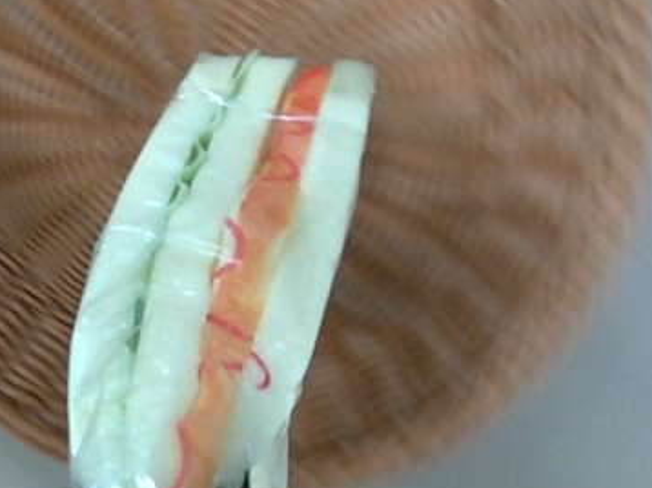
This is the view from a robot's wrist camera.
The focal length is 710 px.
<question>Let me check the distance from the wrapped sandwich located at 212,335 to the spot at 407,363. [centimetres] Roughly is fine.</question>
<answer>The 3D distance between the wrapped sandwich located at 212,335 and the spot at 407,363 comes to 15 centimetres.</answer>
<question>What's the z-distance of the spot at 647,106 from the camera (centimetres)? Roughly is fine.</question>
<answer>Looking through the camera, the spot at 647,106 is about 22 centimetres away.</answer>
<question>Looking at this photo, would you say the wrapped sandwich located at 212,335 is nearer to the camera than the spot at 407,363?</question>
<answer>Yes</answer>
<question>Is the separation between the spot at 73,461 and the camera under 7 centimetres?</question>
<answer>No</answer>
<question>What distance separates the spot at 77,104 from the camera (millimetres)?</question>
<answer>Along the camera's viewing axis, the spot at 77,104 is 273 millimetres out.</answer>
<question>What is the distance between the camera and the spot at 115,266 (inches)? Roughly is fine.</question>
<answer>From where the picture was taken, the spot at 115,266 is about 5 inches away.</answer>
